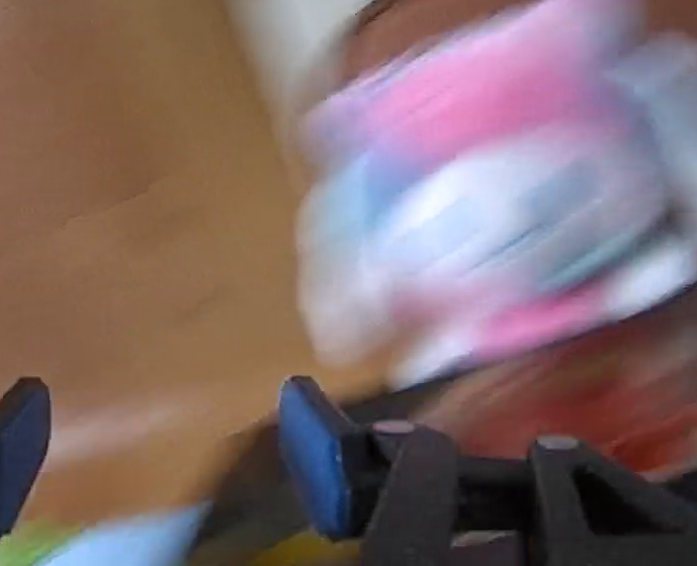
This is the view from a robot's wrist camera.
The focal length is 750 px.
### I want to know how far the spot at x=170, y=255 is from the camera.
~0.456 meters.

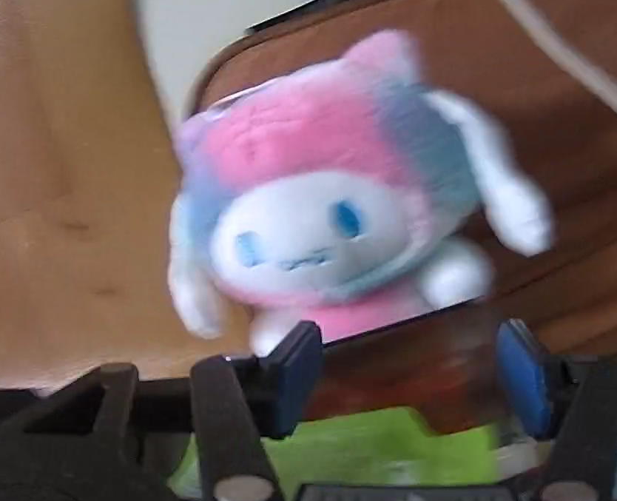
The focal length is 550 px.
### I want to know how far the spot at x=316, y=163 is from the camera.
~0.238 meters.

